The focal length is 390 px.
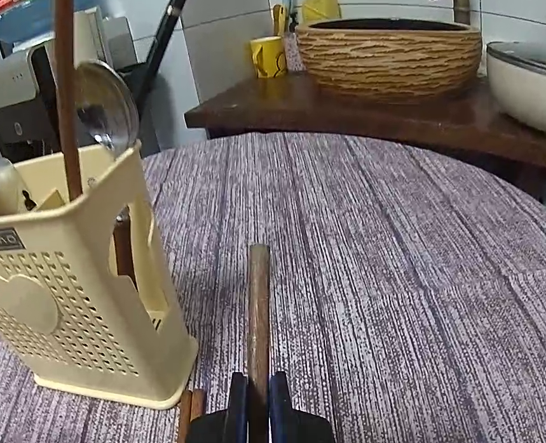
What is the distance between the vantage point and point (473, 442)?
0.578 feet

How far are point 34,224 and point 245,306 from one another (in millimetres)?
183

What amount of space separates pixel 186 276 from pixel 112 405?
0.135m

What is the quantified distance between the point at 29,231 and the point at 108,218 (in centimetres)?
3.7

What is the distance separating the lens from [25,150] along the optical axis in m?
0.821

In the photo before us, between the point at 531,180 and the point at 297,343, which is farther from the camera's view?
the point at 531,180

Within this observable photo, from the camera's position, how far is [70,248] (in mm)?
149

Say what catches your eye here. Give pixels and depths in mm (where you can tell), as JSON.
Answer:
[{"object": "brown chopstick", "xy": [257, 308]}, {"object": "round table", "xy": [416, 289], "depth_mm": 285}, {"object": "basket", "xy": [386, 56], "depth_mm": 594}, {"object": "holder", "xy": [65, 294], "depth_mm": 169}]

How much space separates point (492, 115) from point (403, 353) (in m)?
0.558

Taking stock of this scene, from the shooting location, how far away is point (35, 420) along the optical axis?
0.219 meters

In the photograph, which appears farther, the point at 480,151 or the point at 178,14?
the point at 480,151

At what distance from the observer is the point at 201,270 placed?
33.8 cm

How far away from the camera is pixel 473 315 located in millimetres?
256

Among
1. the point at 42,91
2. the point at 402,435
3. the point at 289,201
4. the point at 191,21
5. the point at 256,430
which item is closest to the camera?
the point at 256,430

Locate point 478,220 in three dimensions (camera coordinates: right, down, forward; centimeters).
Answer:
(20.4, -0.8, 35.3)

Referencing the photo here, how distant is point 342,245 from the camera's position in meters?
0.344

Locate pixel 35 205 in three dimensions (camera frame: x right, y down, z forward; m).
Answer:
(-0.155, -0.016, 0.224)

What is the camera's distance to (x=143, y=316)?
0.194 metres
